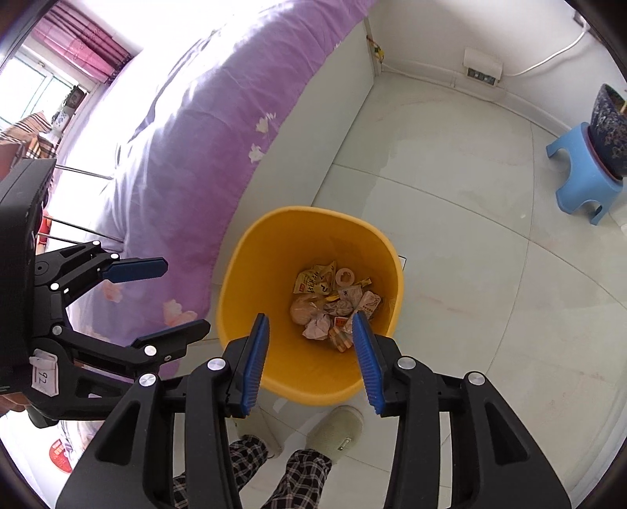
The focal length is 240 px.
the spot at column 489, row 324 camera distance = 48.7 centimeters
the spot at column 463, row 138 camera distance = 60.5 centimeters
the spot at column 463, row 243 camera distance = 55.5 centimeters
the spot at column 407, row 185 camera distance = 63.4 centimeters
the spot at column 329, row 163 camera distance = 70.3 centimeters
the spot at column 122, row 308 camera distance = 24.7 centimeters
